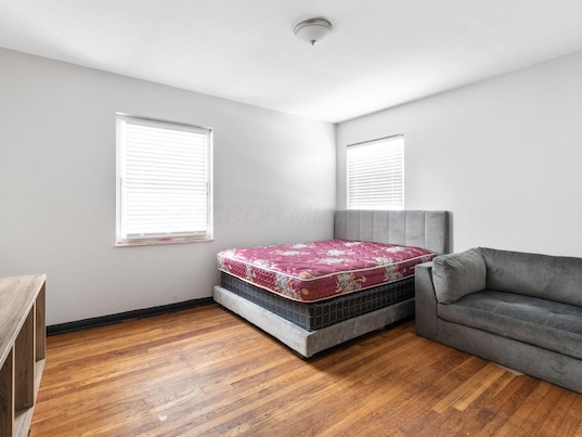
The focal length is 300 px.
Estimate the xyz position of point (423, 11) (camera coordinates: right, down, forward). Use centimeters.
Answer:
(91, -144, 213)

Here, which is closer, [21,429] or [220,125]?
[21,429]

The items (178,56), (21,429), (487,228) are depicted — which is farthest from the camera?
(487,228)

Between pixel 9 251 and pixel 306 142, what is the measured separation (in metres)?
3.69

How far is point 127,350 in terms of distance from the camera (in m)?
2.45

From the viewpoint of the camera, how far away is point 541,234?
2.97m

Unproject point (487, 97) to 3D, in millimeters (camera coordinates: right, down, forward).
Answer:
(2054, -1283, 3279)

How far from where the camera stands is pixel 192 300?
3476mm

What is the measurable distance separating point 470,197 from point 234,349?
294 centimetres

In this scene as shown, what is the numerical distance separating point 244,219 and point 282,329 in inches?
68.1

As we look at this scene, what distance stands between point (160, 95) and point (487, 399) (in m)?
3.84

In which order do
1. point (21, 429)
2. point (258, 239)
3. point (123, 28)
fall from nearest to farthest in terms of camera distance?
point (21, 429), point (123, 28), point (258, 239)

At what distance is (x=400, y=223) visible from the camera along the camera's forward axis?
4.01m

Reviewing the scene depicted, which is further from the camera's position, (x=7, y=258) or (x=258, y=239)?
(x=258, y=239)

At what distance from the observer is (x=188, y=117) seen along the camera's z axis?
342cm

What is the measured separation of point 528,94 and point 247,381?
3580 millimetres

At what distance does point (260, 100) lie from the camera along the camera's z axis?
3806 millimetres

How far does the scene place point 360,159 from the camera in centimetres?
462

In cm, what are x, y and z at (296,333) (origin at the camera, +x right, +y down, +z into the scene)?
(3, 91, 240)

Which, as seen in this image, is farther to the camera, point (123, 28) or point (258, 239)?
point (258, 239)

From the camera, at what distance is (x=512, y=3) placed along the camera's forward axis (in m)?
2.07

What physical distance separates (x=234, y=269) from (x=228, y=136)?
5.53 ft

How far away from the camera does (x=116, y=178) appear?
9.79ft
